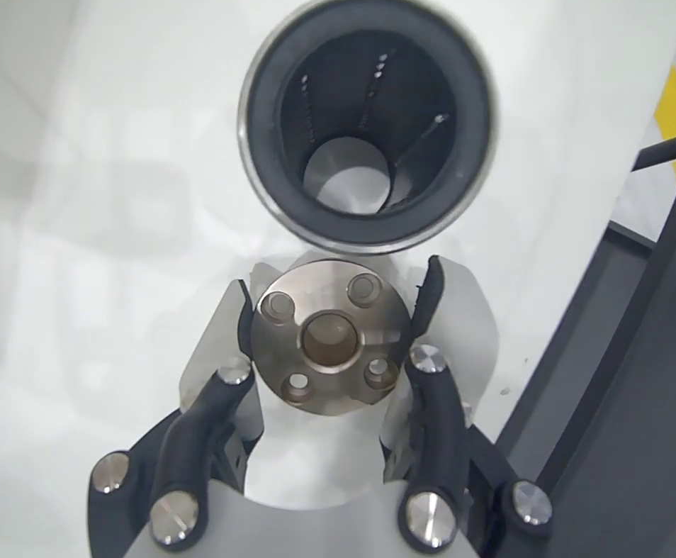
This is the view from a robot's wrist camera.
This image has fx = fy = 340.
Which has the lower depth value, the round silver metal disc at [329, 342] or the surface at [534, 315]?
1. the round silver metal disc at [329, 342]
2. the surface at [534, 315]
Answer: 1. the round silver metal disc at [329, 342]
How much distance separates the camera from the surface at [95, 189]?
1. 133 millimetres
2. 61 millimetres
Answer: 1. 133 millimetres
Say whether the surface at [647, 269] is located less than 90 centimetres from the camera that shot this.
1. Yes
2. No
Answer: 1. Yes
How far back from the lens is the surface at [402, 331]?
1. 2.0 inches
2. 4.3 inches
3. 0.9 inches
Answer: 2. 4.3 inches
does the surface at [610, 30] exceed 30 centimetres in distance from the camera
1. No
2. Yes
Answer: 1. No
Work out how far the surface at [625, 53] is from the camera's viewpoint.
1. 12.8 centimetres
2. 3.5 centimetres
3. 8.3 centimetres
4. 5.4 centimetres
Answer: 1. 12.8 centimetres
